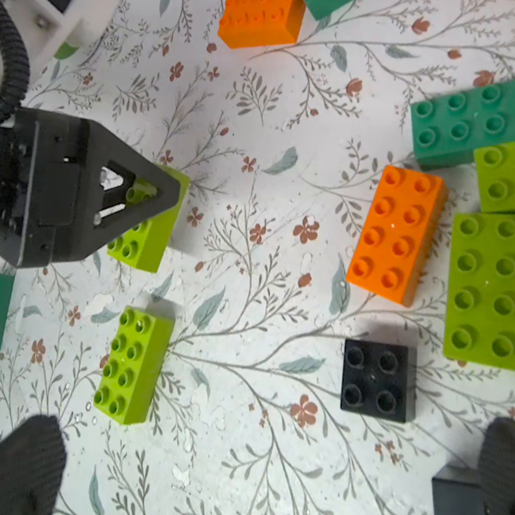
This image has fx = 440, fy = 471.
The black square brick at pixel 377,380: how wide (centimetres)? approximately 3.3 centimetres
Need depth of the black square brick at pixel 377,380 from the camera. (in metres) approximately 0.210 metres
